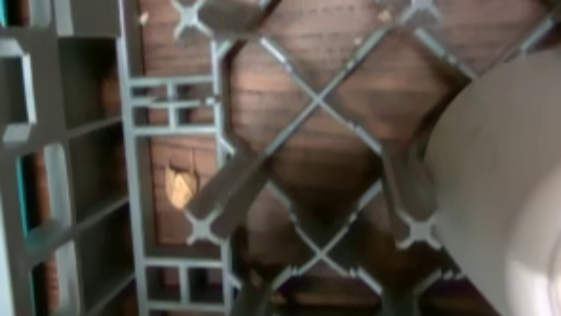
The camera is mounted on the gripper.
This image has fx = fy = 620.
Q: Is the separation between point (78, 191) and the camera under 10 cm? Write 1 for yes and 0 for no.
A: 0
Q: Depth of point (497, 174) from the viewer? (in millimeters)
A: 144 mm
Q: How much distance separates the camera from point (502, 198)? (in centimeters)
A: 13.6 cm
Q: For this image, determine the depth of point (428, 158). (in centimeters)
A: 19.7 cm
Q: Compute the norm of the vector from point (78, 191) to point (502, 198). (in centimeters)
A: 12.8 cm
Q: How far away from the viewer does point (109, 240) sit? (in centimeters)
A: 22.5 cm
